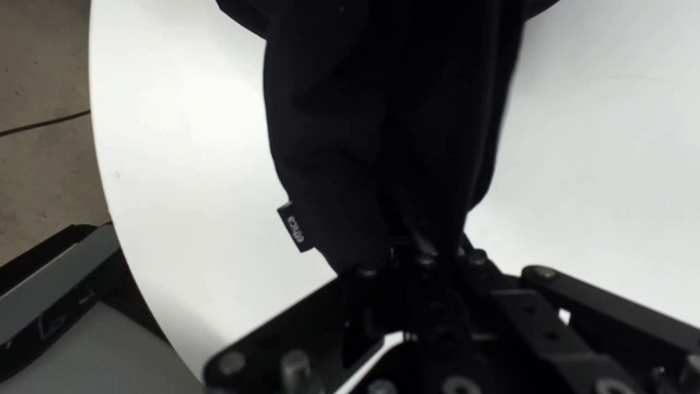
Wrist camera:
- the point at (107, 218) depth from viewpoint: 129 cm.
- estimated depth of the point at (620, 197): 35 cm.
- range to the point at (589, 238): 36 cm.
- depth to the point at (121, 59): 32 cm.
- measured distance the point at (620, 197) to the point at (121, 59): 44 cm.
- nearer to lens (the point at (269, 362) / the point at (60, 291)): The point at (269, 362).
